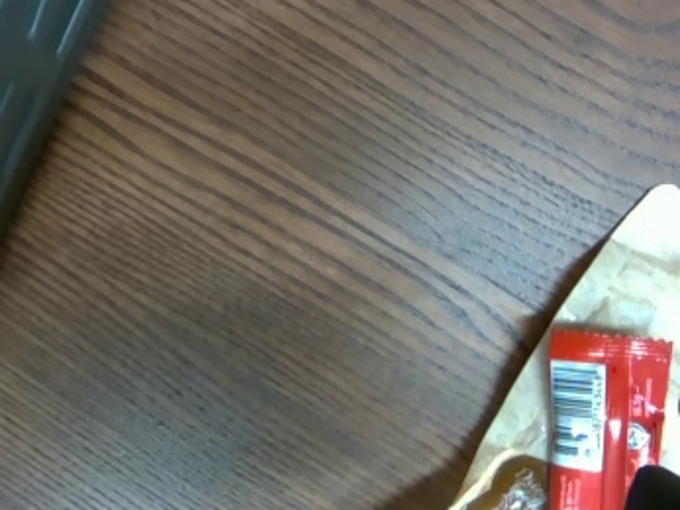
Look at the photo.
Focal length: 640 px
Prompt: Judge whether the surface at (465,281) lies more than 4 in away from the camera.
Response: Yes

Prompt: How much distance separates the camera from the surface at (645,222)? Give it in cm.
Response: 22.6 cm

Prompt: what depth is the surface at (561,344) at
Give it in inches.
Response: 8.2 in

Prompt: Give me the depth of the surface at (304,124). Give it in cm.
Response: 22.3 cm

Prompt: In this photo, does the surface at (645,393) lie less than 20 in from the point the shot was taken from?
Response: Yes

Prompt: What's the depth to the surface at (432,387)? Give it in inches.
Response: 9.0 in

